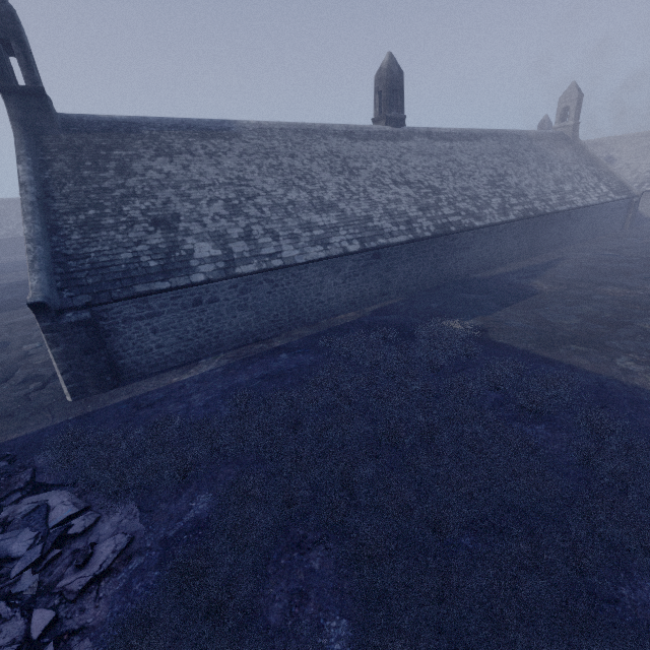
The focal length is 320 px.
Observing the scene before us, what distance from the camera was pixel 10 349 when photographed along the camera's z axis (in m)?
14.6

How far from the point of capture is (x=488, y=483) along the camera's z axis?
5.85 metres

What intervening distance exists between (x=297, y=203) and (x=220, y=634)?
1426cm

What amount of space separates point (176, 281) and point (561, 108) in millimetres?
40140

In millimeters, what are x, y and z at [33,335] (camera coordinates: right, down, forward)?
(-14501, 530, 16141)

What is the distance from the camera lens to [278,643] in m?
4.21

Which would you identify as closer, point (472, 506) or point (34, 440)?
point (472, 506)

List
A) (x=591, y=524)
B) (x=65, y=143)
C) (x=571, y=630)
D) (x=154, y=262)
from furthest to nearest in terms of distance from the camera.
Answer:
(x=65, y=143) > (x=154, y=262) > (x=591, y=524) > (x=571, y=630)

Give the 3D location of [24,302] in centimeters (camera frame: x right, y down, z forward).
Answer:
(-2115, -161, 2291)

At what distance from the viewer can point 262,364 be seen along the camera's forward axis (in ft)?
37.3

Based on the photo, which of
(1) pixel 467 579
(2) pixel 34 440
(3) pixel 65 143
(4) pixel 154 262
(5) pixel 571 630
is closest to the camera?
(5) pixel 571 630

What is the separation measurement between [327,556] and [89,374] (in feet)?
29.8

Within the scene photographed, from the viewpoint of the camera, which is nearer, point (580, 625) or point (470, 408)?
point (580, 625)

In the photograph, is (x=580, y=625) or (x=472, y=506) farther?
(x=472, y=506)

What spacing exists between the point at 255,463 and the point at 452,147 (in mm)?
24875

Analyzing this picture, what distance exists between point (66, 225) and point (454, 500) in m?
13.5

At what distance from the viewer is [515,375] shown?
9078 millimetres

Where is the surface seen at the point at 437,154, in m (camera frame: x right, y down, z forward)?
(7.59, -11.51, 21.98)

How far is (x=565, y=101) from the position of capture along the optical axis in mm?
31359

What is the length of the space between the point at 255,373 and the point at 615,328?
1290 centimetres

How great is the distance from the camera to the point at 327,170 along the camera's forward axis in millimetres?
16859

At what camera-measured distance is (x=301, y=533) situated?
5551 mm

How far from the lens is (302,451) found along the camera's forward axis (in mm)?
6586
